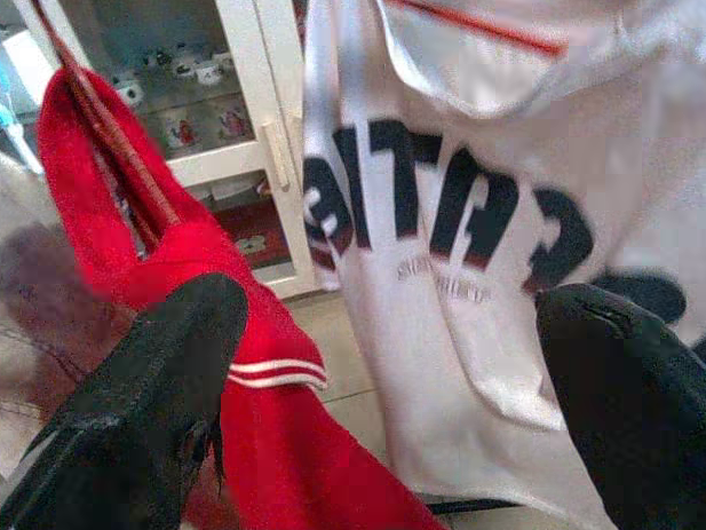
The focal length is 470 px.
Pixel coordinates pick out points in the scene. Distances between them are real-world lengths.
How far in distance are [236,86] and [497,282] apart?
0.697m

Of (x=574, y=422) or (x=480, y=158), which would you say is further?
(x=480, y=158)

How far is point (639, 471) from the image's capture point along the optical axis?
0.233 feet

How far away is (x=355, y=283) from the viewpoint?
18.85 inches

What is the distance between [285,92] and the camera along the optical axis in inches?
34.12

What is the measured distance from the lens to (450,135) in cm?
33.5

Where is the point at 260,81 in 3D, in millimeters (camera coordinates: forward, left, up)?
(847, 168, 331)

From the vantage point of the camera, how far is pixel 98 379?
65 mm

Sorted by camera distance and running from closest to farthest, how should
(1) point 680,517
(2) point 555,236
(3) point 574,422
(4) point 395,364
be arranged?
(1) point 680,517 → (3) point 574,422 → (2) point 555,236 → (4) point 395,364

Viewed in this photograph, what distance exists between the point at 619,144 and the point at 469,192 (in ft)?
0.376

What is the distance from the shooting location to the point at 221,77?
89.6cm

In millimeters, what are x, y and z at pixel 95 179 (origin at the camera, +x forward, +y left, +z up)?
(264, 145, 48)

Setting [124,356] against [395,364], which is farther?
[395,364]

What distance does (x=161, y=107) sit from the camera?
895 mm

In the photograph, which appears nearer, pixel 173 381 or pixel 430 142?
pixel 173 381

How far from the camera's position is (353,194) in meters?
0.417

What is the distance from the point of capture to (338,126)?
1.295 ft

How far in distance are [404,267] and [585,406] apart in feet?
1.170

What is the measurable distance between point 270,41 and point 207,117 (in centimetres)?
24.1

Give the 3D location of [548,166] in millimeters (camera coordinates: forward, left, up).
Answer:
(304, -128, 64)

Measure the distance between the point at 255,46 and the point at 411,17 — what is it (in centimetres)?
59.6

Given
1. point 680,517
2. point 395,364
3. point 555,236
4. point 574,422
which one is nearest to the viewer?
point 680,517

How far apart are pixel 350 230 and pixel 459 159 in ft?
0.453
